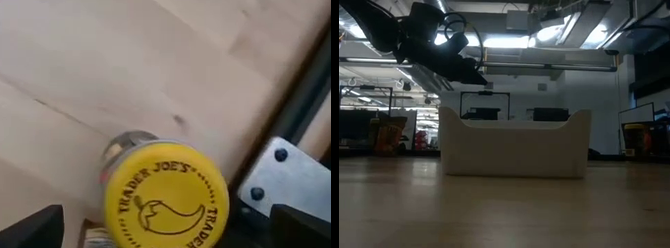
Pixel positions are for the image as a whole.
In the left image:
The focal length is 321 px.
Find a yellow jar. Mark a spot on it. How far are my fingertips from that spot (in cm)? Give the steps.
Where the fingertips would meet: pixel (173, 218), depth ≈ 10.9 cm
Yellow jar: pixel (165, 203), depth ≈ 12.4 cm
Ahead = object depth − fingertip depth = 12.4 − 10.9 = 1.5 cm
Right of the fingertips ≈ -0.2 cm
Down from the fingertips ≈ -0.3 cm
Distance = √(ahead² + right² + down²) = √(1.5² + (-0.2)² + (-0.3)²) = 1.5 cm
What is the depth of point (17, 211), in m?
0.225
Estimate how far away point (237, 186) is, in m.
0.226
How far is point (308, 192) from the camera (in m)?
0.220
